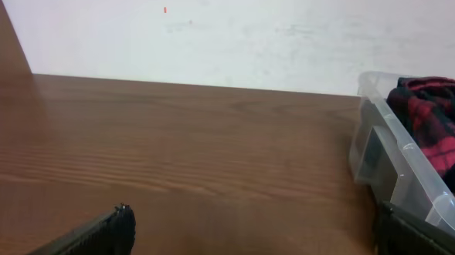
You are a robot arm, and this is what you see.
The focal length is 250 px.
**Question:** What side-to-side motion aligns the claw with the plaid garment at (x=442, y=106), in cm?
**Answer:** right by 19.7

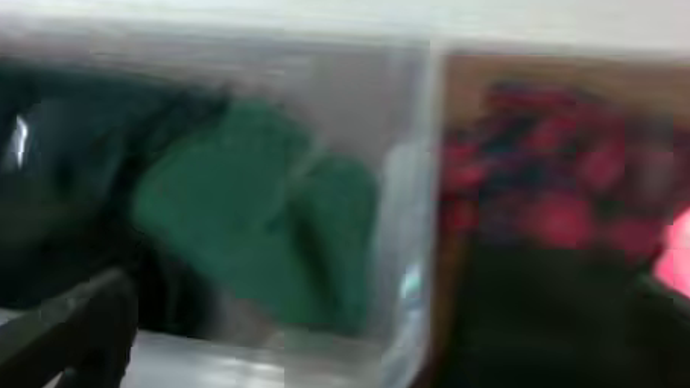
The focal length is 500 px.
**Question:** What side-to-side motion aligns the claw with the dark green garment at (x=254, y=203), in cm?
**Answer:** left by 7.9

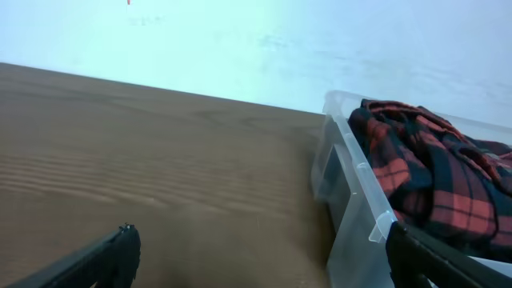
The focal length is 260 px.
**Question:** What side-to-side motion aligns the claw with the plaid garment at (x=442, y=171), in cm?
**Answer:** right by 16.4

